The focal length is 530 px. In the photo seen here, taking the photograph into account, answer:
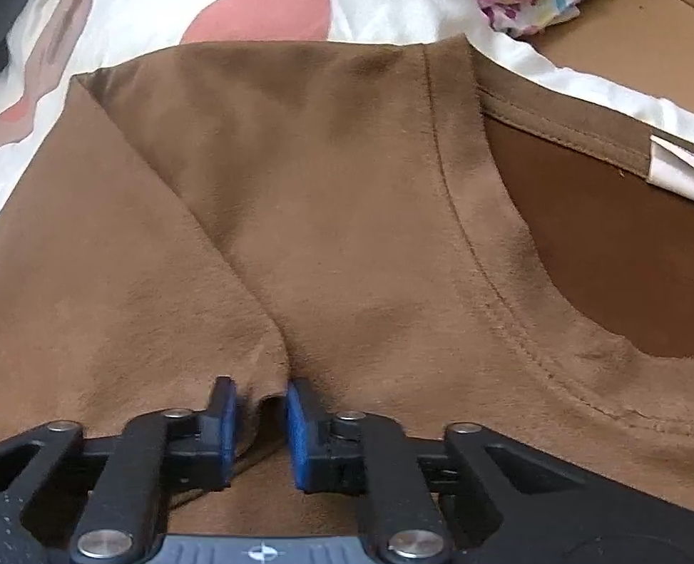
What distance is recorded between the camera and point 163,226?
0.187 meters

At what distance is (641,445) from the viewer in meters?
0.121

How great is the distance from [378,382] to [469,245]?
1.98 inches

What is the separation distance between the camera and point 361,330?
156 mm

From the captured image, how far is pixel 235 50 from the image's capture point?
0.203 m

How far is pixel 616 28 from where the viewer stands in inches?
10.39

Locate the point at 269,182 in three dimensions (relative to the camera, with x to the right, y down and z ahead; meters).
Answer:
(-0.028, -0.036, 0.191)

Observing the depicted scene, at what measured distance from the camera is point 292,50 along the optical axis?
0.198 metres

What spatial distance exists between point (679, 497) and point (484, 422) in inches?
2.40

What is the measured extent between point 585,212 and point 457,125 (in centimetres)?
5.6

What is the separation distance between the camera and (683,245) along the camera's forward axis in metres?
0.149

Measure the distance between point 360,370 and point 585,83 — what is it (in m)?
0.161

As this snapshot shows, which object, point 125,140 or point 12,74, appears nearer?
point 125,140

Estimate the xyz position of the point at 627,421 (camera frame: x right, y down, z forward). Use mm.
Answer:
(76, 37, 125)

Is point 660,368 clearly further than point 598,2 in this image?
No

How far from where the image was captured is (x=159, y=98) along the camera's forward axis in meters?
0.206

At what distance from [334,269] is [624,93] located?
150 millimetres

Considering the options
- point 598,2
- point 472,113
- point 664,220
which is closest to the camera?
point 664,220

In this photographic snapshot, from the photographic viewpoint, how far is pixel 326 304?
163 millimetres

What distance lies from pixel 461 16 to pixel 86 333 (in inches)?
8.24

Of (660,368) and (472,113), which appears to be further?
(472,113)

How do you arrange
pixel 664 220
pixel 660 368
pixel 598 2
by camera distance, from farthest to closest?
pixel 598 2
pixel 664 220
pixel 660 368

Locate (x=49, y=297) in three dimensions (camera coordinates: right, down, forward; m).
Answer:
(-0.116, 0.007, 0.185)
